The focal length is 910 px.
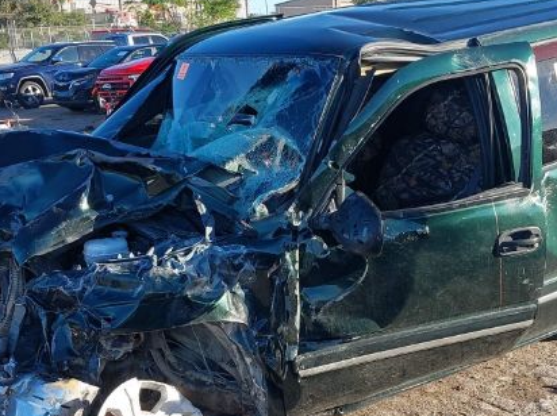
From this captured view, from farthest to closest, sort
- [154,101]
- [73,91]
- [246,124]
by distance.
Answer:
1. [73,91]
2. [154,101]
3. [246,124]

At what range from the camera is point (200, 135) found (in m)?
4.66

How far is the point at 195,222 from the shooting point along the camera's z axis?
398cm

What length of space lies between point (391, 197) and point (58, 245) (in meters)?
1.73

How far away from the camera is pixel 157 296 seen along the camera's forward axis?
3.55 metres

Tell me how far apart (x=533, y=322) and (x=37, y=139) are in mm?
2536

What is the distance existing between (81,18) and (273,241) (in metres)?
54.0

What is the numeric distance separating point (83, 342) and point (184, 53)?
230cm

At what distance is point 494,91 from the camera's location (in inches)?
169

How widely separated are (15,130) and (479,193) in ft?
7.35

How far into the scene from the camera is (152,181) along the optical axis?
13.3 ft

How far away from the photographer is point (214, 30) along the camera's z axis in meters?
5.79

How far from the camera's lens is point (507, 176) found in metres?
4.27

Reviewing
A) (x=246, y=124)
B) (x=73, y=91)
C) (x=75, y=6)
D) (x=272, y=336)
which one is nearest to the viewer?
(x=272, y=336)

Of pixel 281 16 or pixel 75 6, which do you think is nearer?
pixel 281 16

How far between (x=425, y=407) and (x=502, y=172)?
1.34 m

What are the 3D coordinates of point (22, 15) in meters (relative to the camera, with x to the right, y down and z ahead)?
(-15.78, -11.81, 57.90)

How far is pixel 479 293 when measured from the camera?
416cm

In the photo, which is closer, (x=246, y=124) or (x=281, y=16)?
(x=246, y=124)

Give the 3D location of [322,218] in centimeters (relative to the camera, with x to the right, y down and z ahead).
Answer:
(18, 4, 372)

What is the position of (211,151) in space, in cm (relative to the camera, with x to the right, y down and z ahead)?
(-32, -26, 437)

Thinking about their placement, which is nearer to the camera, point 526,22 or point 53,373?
point 53,373

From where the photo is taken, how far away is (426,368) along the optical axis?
4168mm
